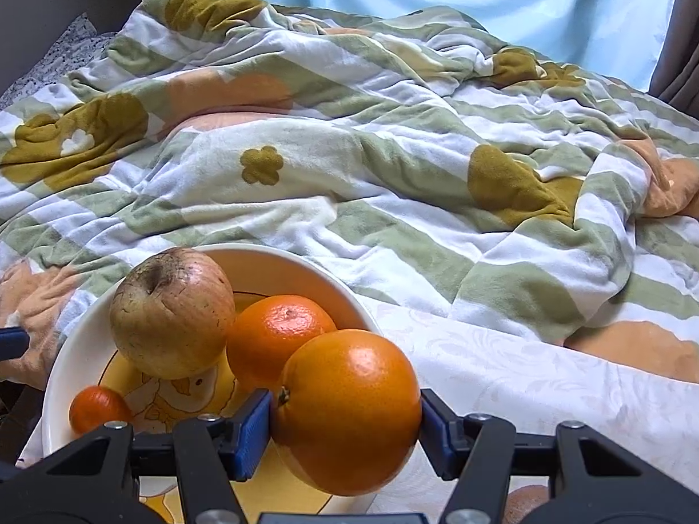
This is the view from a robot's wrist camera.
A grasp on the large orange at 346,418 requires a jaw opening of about 1.6 inches.
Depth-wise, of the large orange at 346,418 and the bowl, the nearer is the large orange.
